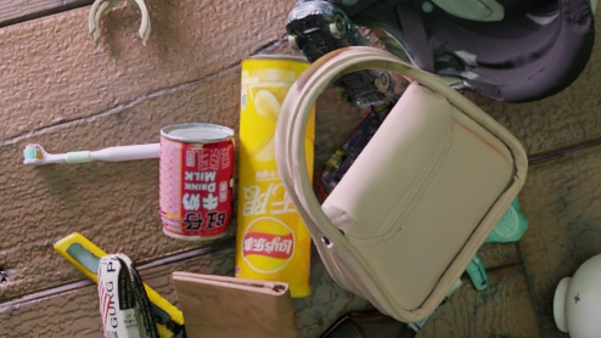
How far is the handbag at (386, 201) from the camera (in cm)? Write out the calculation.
Opposite edges: (283, 99), (483, 243)
Physical span across the view ≈ 20.5 cm
Span in pixels = √((483 − 283)² + (243 − 99)²) = 246 px
Focal length ≈ 1120 px
Distance = focal length × physical span ÷ span in pixels = 1120 × 20.5 ÷ 246 = 93.3 cm
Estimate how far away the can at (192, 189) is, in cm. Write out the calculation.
Opposite edges: (197, 123), (197, 240)
Physical span across the view ≈ 10.5 cm
Span in pixels = 240 − 123 = 117 px
Distance = focal length × physical span ÷ span in pixels = 1120 × 10.5 ÷ 117 = 100.5 cm
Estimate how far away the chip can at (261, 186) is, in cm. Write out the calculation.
Opposite edges: (273, 54), (273, 281)
Physical span across the view ≈ 20.3 cm
Span in pixels = 281 − 54 = 227 px
Distance = focal length × physical span ÷ span in pixels = 1120 × 20.3 ÷ 227 = 100.2 cm
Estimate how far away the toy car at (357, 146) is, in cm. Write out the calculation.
Opposite edges: (395, 96), (319, 198)
Physical span across the view ≈ 11.5 cm
Span in pixels = √((395 − 319)² + (198 − 96)²) = 127 px
Distance = focal length × physical span ÷ span in pixels = 1120 × 11.5 ÷ 127 = 101.4 cm
